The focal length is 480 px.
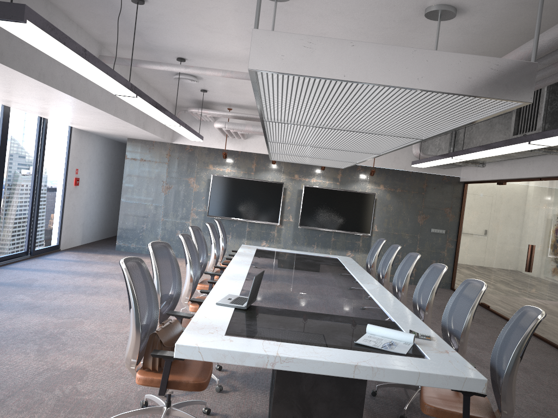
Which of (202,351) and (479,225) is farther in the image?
(479,225)

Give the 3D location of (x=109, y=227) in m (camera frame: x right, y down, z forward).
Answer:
(-4.50, 0.50, 12.87)

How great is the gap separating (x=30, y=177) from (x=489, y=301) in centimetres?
868

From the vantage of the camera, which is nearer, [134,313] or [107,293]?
[134,313]

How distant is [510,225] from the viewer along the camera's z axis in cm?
853

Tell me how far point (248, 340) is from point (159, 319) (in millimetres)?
1326

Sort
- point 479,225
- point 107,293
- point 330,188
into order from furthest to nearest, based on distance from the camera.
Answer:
point 330,188, point 479,225, point 107,293

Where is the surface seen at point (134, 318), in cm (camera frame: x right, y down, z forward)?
(-91, 69, 305)

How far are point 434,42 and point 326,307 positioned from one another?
9.05ft

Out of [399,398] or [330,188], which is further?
[330,188]

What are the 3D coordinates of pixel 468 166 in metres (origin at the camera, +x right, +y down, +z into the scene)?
(4.09, -0.91, 10.45)

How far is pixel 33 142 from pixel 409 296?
7.54 metres

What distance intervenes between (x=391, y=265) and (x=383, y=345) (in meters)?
3.65

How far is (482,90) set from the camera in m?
2.31

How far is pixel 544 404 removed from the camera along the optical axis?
4.65 m

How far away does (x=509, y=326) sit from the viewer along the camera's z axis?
3331mm

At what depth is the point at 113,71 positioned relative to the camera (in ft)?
12.6

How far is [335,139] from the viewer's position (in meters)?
4.81

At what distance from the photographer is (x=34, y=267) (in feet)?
26.5

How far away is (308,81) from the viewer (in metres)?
2.49

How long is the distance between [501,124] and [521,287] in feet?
9.19

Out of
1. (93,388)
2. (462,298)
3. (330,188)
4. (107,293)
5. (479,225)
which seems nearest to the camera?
(93,388)

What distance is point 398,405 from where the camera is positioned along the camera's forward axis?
4.22 m
